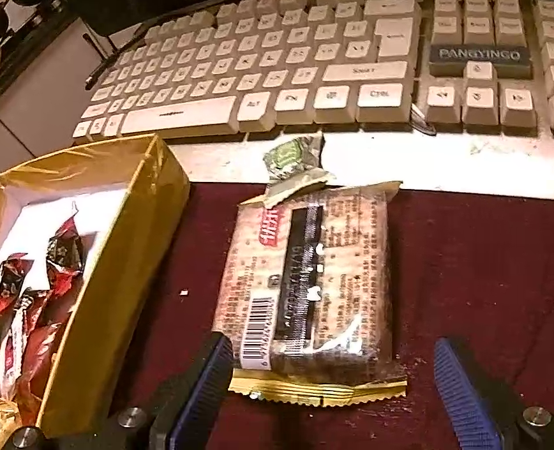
Query: depth from camera for the point at 374,136
Measure in centimetres.
Result: 19.6
Query: Which of these two is further from the camera: the point at 307,94, the point at 43,254?
Result: point at 43,254
Query: How far is the point at 43,254 to the point at 516,44 (centimetres)?
Result: 33.7
Query: Please verify whether the lens is less than 10 cm from the point at 172,234. (Y/N)
Result: N.
Query: What's the as-the-crow-flies distance from the point at 172,234 to the point at 302,396 (centimetres)?
Result: 12.0
